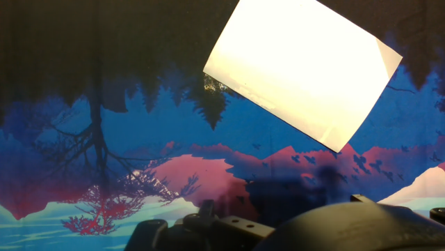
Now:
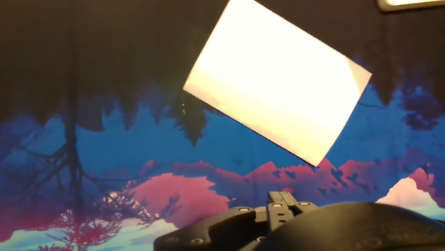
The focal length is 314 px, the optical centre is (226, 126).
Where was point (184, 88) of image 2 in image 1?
[204, 71]
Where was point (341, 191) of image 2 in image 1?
[363, 178]
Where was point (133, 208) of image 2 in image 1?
[154, 186]
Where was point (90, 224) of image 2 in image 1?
[115, 199]
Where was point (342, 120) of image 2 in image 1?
[368, 105]
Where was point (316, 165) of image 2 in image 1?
[337, 151]
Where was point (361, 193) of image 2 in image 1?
[385, 181]
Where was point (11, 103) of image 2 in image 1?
[41, 84]
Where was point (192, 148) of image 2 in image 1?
[211, 130]
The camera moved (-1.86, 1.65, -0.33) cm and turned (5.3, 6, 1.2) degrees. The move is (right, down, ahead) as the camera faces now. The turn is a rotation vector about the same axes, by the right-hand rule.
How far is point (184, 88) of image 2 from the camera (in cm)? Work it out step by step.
Same point in image 1: (204, 71)
Lens distortion: small
Without the rotation = (204, 71) rotated by (-5.3, -6, -1.2) degrees = (170, 101)
Shift in x = 170 − 184 = -14 px
Pixels from centre = 170 − 226 = -56 px
Depth = (focal length × move right − pixels from centre × move ahead) / shift = (314 × (-1.86) − (-56) × (-0.33)) / (-14) = (-584.04 − 18.48) / (-14) = -602.52 / (-14) = 43.0 cm
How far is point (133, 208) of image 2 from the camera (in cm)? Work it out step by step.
Same point in image 1: (154, 186)
Lens distortion: small
Without the rotation = (154, 186) rotated by (-5.3, -6, -1.2) degrees = (118, 221)
Shift in x = 118 − 133 = -15 px
Pixels from centre = 118 − 226 = -108 px
Depth = (focal length × move right − pixels from centre × move ahead) / shift = (314 × (-1.86) − (-108) × (-0.33)) / (-15) = (-584.04 − 35.64) / (-15) = -619.68 / (-15) = 41.3 cm
